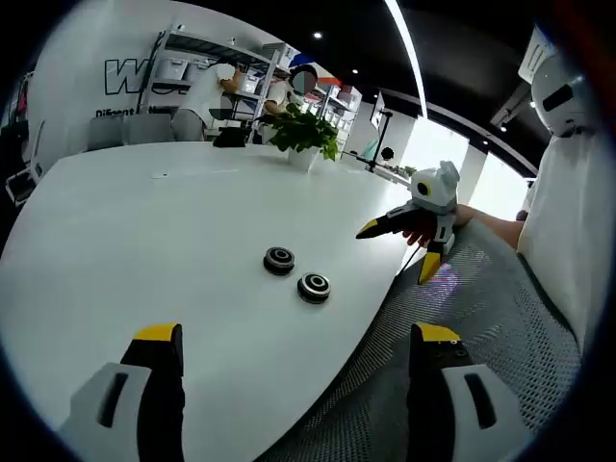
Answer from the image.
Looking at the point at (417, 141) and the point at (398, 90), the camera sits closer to the point at (398, 90).
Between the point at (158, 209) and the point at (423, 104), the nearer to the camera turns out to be the point at (158, 209).
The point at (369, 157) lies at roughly 214 cm from the camera.
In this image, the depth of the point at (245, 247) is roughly 31 cm.
